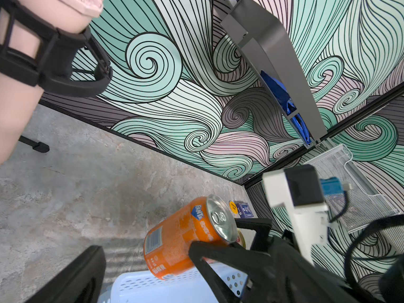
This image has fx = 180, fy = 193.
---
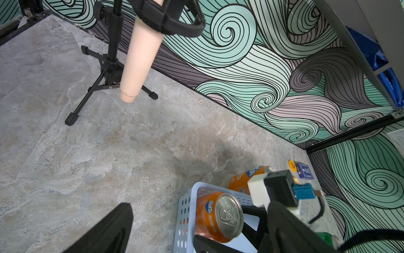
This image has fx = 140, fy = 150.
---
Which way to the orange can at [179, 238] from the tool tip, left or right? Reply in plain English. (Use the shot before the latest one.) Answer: The answer is left.
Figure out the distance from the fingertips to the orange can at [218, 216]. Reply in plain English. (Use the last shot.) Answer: Close to 12.3 cm.
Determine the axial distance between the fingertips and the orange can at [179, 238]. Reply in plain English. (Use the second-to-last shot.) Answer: 7.9 cm or so.
